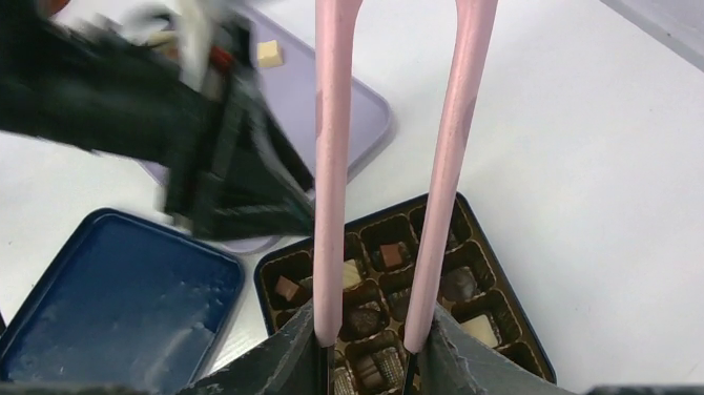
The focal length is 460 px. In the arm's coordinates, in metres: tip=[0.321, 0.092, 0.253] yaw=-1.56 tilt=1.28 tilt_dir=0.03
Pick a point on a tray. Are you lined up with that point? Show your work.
Tray: pixel (368, 388)
Where the gripper would land if lowered vertically: (372, 304)
Offset right in the picture ~ -0.021 m
Offset up in the picture ~ -0.003 m
Picture right, in the arm's axes = (cos(yaw), sin(yaw)) = (cos(-1.56), sin(-1.56)) = (0.011, -1.000)
Picture up, in the arm's axes = (-sin(yaw), cos(yaw)) = (1.000, 0.011)
Move = offset right * picture right + offset up * picture up = -0.021 * (0.011, -1.000) + (-0.003) * (1.000, 0.011) = (-0.003, 0.021) m
Target = tip + move = (0.321, 0.092) + (-0.003, 0.021) = (0.318, 0.113) m
Length of the move = sqrt((-0.003)**2 + 0.021**2) = 0.021 m
Lined up (within 0.02 m)? 0.021 >= 0.02, so no
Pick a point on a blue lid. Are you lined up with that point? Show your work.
Blue lid: pixel (121, 319)
Where the gripper would land if lowered vertically: (372, 304)
Offset right in the picture ~ -0.251 m
Offset up in the picture ~ 0.062 m (measured in the arm's xy plane; from this camera angle, the point appears below the landing spot)
Picture right, in the arm's axes = (cos(yaw), sin(yaw)) = (cos(-1.56), sin(-1.56)) = (0.011, -1.000)
Picture up, in the arm's axes = (-sin(yaw), cos(yaw)) = (1.000, 0.011)
Move = offset right * picture right + offset up * picture up = -0.251 * (0.011, -1.000) + 0.062 * (1.000, 0.011) = (0.059, 0.252) m
Target = tip + move = (0.321, 0.092) + (0.059, 0.252) = (0.380, 0.344) m
Length of the move = sqrt(0.059**2 + 0.252**2) = 0.259 m
Lined up (within 0.02 m)? 0.259 >= 0.02, so no
